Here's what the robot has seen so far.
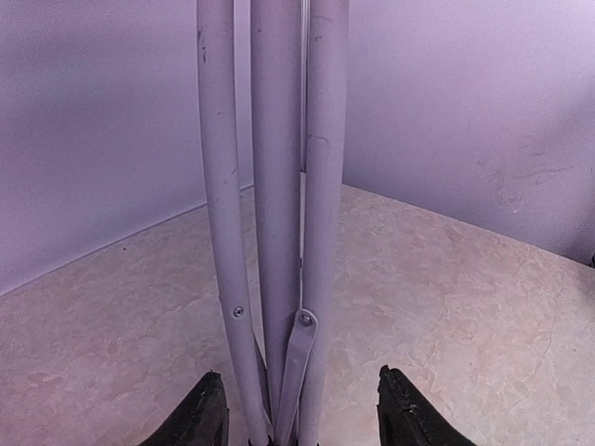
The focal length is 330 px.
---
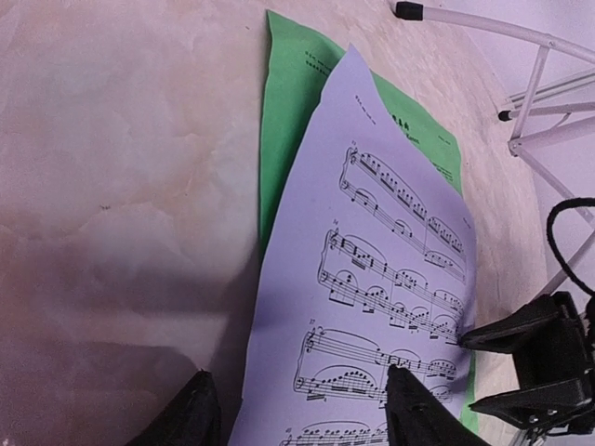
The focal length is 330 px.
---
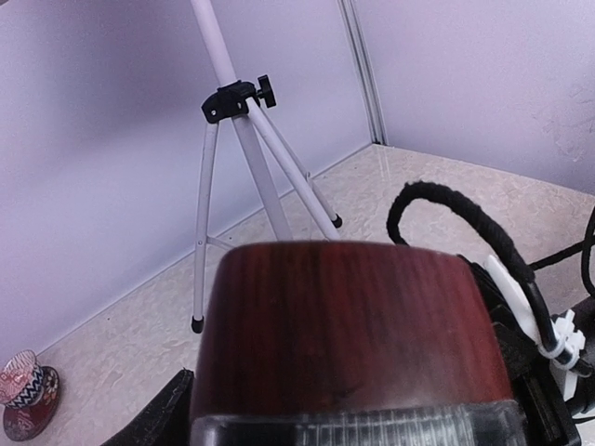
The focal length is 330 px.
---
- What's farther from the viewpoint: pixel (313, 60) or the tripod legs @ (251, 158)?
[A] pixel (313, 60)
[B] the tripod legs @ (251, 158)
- [A]
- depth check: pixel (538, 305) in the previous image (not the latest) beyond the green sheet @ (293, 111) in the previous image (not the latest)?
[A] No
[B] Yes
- [B]
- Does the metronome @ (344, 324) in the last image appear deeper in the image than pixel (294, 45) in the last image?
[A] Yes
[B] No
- [B]
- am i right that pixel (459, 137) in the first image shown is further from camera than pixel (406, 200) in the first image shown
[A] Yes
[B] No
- [B]
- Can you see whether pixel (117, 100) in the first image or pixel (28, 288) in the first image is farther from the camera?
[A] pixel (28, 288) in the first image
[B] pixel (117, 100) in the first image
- [B]
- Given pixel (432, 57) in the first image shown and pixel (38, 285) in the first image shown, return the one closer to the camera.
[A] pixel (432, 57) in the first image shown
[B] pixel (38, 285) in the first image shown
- [B]
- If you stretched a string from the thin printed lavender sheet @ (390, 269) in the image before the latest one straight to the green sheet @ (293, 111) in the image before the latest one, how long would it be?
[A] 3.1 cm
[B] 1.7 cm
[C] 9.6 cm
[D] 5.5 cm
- [C]
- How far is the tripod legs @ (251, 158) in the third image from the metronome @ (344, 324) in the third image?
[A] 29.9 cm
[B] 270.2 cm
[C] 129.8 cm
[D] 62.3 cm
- [A]
